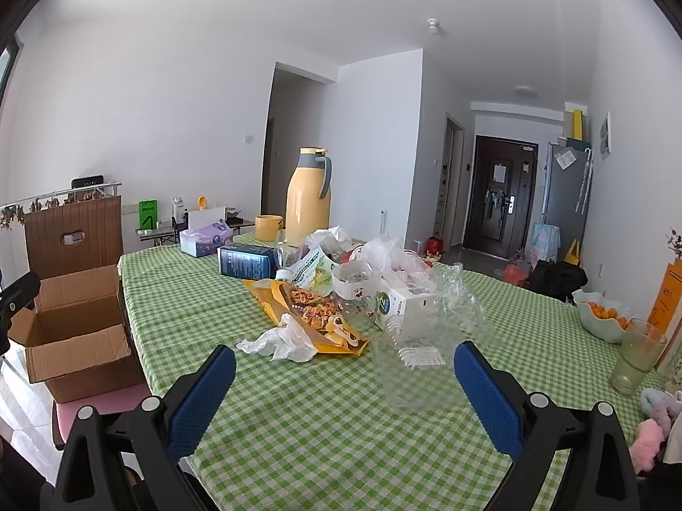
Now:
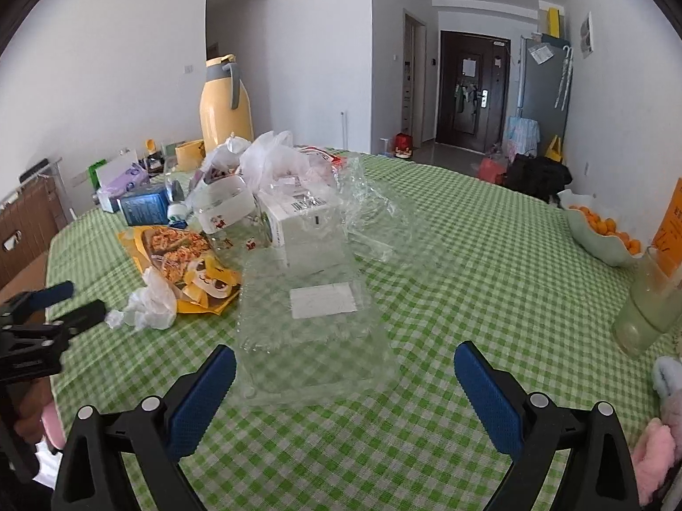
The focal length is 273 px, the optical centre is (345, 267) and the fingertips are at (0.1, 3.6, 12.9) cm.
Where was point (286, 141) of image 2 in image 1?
[398, 244]
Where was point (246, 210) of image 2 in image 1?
[377, 289]
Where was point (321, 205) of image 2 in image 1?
[429, 293]
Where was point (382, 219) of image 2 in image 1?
[468, 306]
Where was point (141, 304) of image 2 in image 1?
[280, 340]
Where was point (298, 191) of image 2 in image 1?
[408, 281]
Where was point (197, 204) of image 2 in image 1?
[327, 276]
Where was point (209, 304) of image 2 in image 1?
[349, 348]
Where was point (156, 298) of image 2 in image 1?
[297, 338]
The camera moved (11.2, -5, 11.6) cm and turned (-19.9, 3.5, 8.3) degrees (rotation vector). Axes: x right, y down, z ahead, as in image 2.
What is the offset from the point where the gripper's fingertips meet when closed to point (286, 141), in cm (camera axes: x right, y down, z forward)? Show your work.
Match in image 1: (398, 244)
Lens distortion: too large to triangulate
Depth ~ 28.4 cm
Right of the camera ~ -6.8 cm
Down from the camera ~ -14.5 cm
Offset = (right, down, depth) - fingertips = (-6.8, -14.5, 28.4) - (0.1, 3.6, 12.9) = (-6.9, -18.1, 15.5) cm
Between the fingers? no
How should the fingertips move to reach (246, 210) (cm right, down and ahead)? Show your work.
Match in image 1: (377, 289)
Lens distortion: small
Corrected for the turn = (377, 289) rotated by (19.9, -3.5, -8.3) degrees = (357, 189)
Parallax in x = 357 - 246 = 111 px
Pixels from centre = 357 - 345 = 12 px
Depth = (focal length * move right - pixels from centre * move ahead) / parallax = (273 * 11.2 - 12 * 11.6) / 111 = (3057.6 - 139.2) / 111 = 2918.4 / 111 = 26.3 cm
Right of the camera ~ -10.1 cm
Down from the camera ~ -5.8 cm
Offset = (right, down, depth) - fingertips = (-10.1, -5.8, 26.3) - (0.1, 3.6, 12.9) = (-10.2, -9.4, 13.4) cm
Between the fingers? no
